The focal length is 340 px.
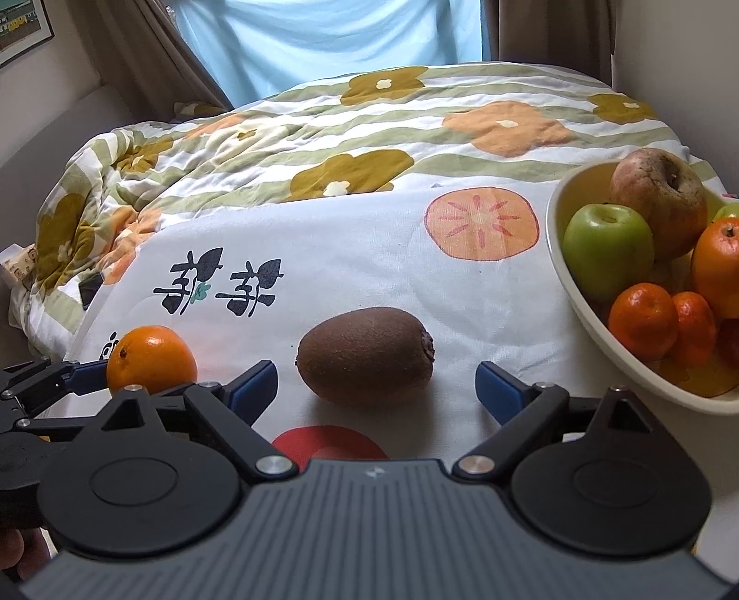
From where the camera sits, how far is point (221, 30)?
44.13 inches

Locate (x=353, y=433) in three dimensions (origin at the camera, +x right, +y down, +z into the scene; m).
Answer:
(-0.010, 0.074, 0.158)

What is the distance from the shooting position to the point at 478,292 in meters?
0.197

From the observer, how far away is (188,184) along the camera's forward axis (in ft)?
2.749

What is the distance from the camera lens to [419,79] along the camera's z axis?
3.025 ft

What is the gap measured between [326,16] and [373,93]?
592 mm

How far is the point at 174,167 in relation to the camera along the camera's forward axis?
0.886 meters

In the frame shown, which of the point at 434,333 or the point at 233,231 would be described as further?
the point at 233,231

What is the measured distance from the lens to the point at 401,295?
20.8 cm

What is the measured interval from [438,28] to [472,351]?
1.482m

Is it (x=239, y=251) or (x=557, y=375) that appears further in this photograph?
(x=239, y=251)

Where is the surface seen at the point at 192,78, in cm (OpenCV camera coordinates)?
(-83.3, -94.4, 121.8)

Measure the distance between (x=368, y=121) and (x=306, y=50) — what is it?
78.6 cm

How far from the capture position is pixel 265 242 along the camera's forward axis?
0.269 meters

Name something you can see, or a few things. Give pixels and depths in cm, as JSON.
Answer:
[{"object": "kiwi", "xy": [365, 356], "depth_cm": 15.0}, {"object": "brown wrinkled apple", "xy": [658, 201], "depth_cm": 13.7}, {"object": "green apple", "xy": [608, 249], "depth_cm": 13.8}, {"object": "bowl", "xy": [578, 299], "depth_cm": 13.9}]

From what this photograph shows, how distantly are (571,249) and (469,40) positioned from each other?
147.1 cm

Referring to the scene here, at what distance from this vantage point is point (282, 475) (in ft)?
0.180

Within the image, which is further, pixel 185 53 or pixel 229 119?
pixel 185 53
